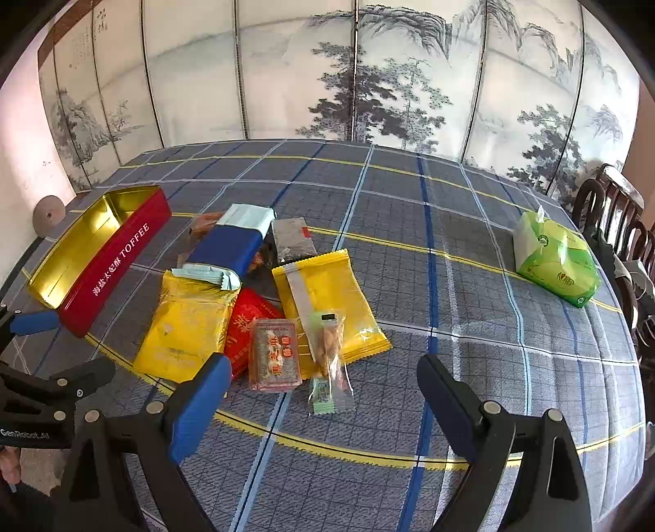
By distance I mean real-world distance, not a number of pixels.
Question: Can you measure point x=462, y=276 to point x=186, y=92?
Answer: The actual distance between point x=462, y=276 and point x=186, y=92 is close to 1287mm.

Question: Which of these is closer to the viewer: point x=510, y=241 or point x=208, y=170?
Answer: Looking at point x=510, y=241 and point x=208, y=170, the camera sits closer to point x=510, y=241.

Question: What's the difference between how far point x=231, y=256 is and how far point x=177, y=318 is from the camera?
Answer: Point x=231, y=256 is more remote from the camera than point x=177, y=318 by 47mm.

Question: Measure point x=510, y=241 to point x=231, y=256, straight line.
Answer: The actual distance between point x=510, y=241 and point x=231, y=256 is close to 339mm.

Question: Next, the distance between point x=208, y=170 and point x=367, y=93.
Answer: From point x=208, y=170 to point x=367, y=93 it is 667mm.

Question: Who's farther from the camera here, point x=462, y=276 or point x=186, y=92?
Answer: Of the pair point x=462, y=276 and point x=186, y=92, the one farther out is point x=186, y=92.

